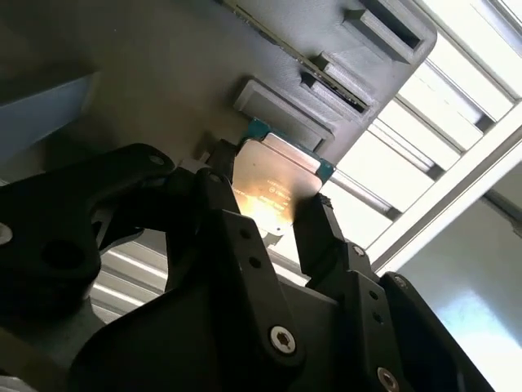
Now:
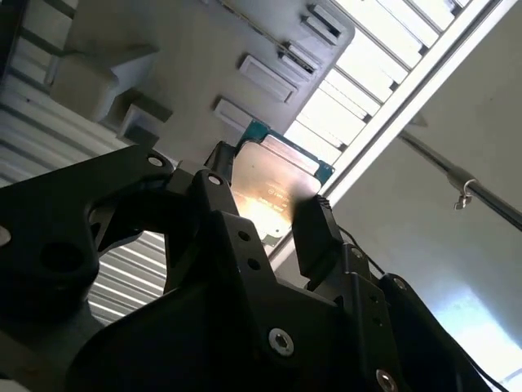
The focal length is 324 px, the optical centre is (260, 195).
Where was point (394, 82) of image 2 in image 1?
[486, 118]
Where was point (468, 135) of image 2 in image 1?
hidden
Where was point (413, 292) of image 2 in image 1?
on the gripper
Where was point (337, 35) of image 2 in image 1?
[414, 45]
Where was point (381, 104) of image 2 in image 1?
[462, 153]
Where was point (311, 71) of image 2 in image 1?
[362, 108]
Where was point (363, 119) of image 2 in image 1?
[430, 174]
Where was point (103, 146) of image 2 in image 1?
hidden
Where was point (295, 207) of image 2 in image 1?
moved
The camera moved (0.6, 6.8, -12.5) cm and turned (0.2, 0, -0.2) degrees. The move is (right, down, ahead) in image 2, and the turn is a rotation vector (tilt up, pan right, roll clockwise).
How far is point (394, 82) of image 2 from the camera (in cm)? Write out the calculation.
In image 1: (486, 118)
Lens distortion: small
Corrected for the turn = (486, 118) rotated by (-0.2, 0, 0.2) degrees = (486, 120)
Shift in x = 486 - 394 = 92 px
Pixels from centre = 486 - 260 = 226 px
Depth = (focal length · move right - pixels from centre · move ahead) / shift = (324 · 0.6 - 226 · (-12.5)) / 92 = (194.4 - (-2825)) / 92 = 3019.4 / 92 = 32.8 cm
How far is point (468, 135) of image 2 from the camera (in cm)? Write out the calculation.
In image 1: hidden, so can't triangulate
Estimated depth ≈ 123.1 cm
